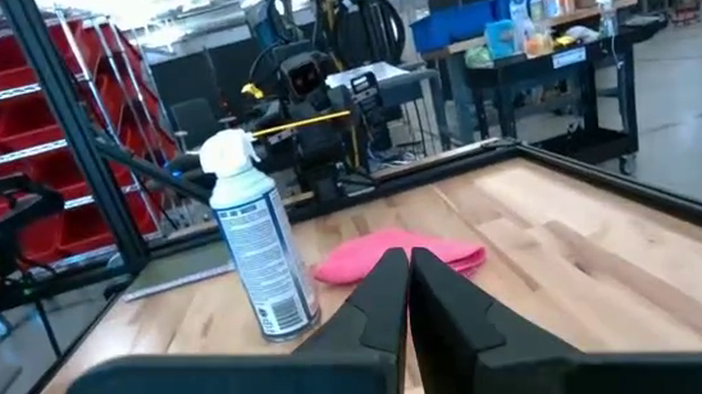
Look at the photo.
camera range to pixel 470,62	94 inches.
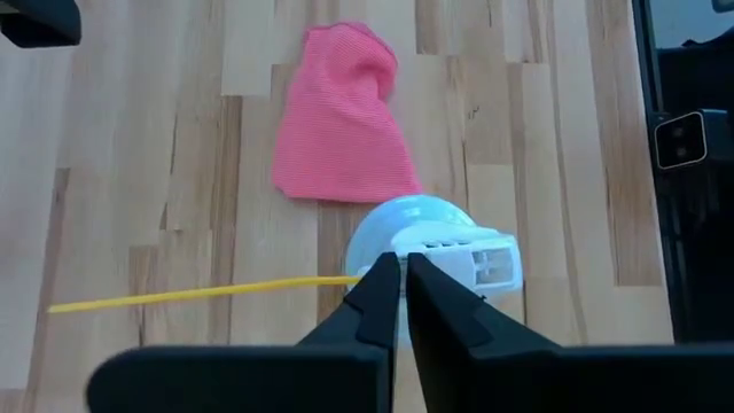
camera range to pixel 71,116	12 inches.
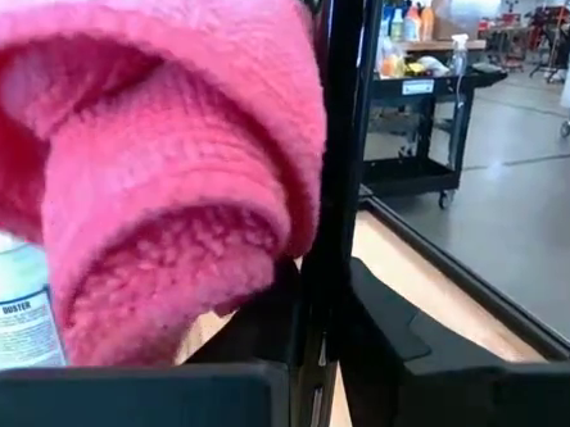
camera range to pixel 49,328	11 inches.
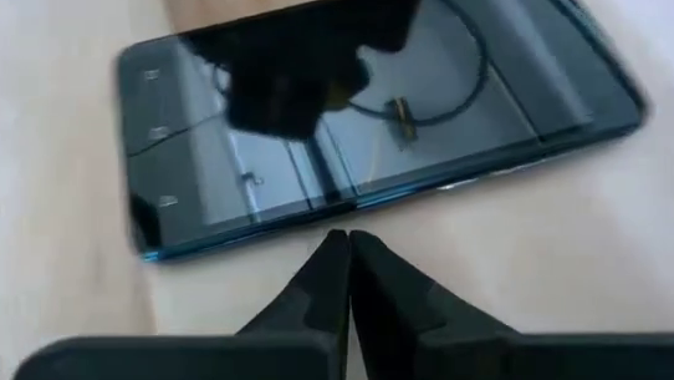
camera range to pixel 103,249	4 inches.
